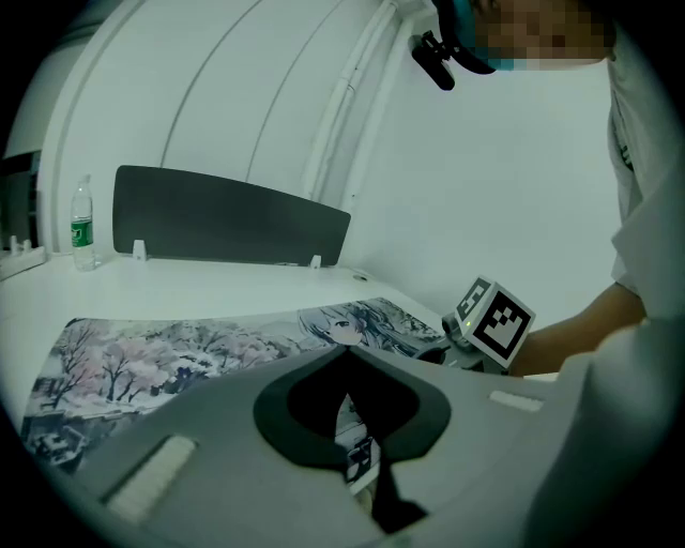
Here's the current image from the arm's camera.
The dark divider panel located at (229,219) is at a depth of 16 inches.
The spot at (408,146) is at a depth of 26 inches.
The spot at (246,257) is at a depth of 19 inches.
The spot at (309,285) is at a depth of 20 inches.
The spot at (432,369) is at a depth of 3 inches.
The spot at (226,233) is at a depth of 16 inches.
